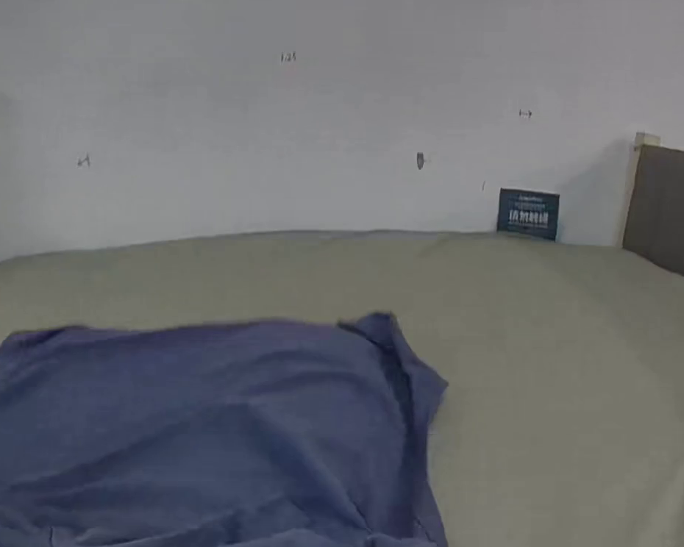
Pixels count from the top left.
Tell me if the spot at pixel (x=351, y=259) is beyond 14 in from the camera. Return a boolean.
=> true
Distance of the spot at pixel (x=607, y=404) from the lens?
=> ~14.1 in
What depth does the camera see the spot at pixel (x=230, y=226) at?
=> ~46.4 in
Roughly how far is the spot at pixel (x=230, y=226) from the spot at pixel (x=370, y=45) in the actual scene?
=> ~24.2 in
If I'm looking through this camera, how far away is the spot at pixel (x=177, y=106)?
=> ~42.5 in
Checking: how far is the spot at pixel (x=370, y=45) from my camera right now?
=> ~39.5 in
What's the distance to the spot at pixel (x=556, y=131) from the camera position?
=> ~40.3 in
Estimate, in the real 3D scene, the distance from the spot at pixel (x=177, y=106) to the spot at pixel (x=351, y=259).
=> ~27.7 in
